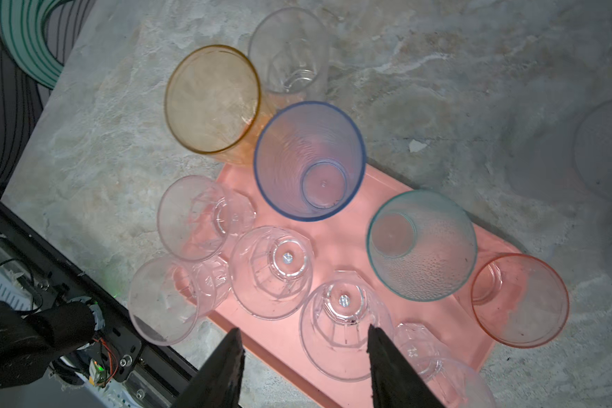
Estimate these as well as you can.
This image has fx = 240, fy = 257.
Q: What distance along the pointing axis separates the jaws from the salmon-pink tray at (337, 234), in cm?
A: I'd say 19.7 centimetres.
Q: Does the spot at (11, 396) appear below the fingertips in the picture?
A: Yes.
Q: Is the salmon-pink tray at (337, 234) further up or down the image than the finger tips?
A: The salmon-pink tray at (337, 234) is further up in the image.
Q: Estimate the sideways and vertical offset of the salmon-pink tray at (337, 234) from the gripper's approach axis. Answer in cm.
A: To line the gripper up with the salmon-pink tray at (337, 234) in its own frame, it should move 4.6 centimetres to the right and 7.9 centimetres down.
